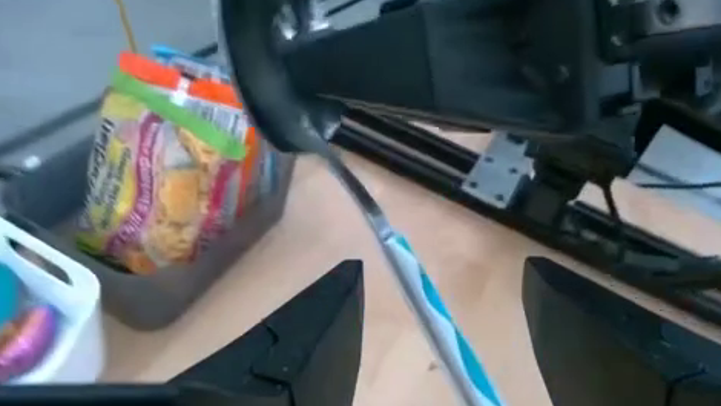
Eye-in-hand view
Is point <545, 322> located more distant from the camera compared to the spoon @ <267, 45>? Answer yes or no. No.
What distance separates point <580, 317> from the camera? 7.7cm.
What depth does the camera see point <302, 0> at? 14.4cm.
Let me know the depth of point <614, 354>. 6.8cm.
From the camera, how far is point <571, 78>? 13.0cm.
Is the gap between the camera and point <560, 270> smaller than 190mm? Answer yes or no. Yes.
